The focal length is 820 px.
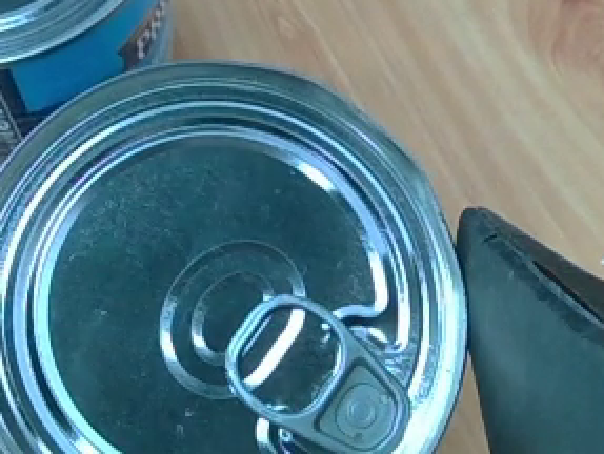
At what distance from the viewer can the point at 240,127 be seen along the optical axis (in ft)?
0.470

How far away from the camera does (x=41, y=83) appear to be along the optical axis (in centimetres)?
16.6

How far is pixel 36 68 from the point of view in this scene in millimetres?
161

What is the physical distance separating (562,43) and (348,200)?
19.0cm

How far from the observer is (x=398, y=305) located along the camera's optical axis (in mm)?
140

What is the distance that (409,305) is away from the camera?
14.0 centimetres

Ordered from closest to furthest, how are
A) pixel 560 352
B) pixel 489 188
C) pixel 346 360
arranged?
pixel 560 352 → pixel 346 360 → pixel 489 188

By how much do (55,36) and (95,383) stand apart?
70 mm

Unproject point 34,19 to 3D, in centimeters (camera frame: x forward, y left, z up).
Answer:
(15.9, 5.4, 4.2)

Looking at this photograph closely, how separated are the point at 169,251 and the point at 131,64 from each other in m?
0.065

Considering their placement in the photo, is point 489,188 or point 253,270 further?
point 489,188

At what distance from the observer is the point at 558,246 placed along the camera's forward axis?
0.911 feet

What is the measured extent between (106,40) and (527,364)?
106mm

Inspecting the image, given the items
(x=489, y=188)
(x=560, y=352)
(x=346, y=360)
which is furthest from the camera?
(x=489, y=188)

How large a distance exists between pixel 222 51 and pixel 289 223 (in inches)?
6.10

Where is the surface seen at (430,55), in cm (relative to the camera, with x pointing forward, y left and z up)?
(29.1, -4.6, 6.2)

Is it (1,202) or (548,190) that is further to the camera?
(548,190)

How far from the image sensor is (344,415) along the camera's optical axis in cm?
13.0

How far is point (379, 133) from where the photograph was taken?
0.145 metres

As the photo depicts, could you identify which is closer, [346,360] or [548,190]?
[346,360]

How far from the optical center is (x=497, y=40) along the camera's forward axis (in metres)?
0.297

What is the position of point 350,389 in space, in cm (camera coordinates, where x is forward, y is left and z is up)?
(13.1, -0.7, -2.5)

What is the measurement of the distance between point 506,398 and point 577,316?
32 mm
